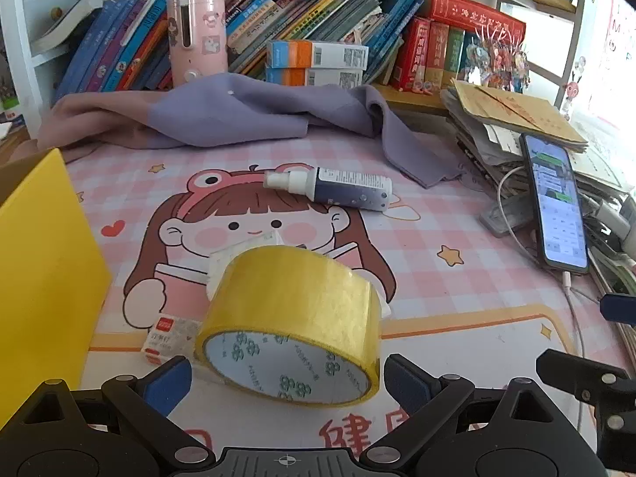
Question: is the yellow tape roll thinner than 1.5 inches across
Format: JSON
Answer: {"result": false}

Question: Okay, the spray bottle versus the yellow box at (19, 284): which one's closer to the camera? Format: JSON
Answer: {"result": "yellow box"}

Question: Next, the distance between the yellow tape roll at (291, 323) and the pink cartoon mat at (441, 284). Report lengths in inches. No need to be exact. Format: JSON
Answer: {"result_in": 7}

Question: I want to know how far the small staple box at (169, 334) is from the spray bottle at (332, 188). Report lengths in inches. No need to be exact. Format: JSON
Answer: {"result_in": 7}

